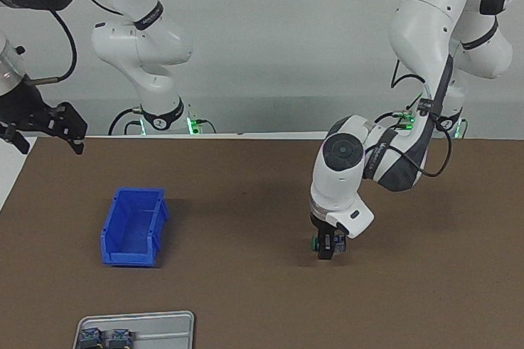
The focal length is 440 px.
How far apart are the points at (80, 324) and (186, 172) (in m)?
0.460
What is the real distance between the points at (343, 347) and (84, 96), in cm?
158.7
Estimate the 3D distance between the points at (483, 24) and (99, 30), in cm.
92.0
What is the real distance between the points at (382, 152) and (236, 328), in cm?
46.8
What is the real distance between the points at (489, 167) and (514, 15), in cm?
80.7
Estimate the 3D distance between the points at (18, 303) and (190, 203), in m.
0.429
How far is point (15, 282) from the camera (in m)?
0.965
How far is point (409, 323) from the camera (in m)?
0.929
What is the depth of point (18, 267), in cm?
98.9
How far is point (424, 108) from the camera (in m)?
0.770
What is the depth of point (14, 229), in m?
1.044
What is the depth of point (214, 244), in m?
1.037
